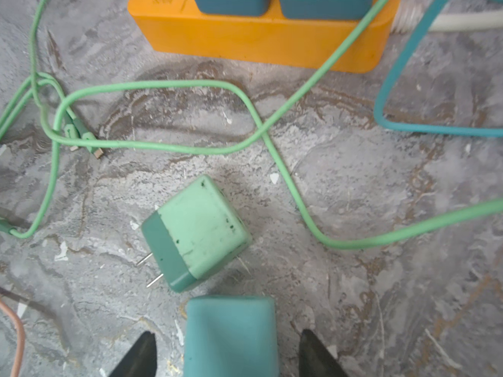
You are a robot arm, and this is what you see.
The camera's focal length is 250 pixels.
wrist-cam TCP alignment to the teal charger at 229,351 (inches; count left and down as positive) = (0.0, 0.6)
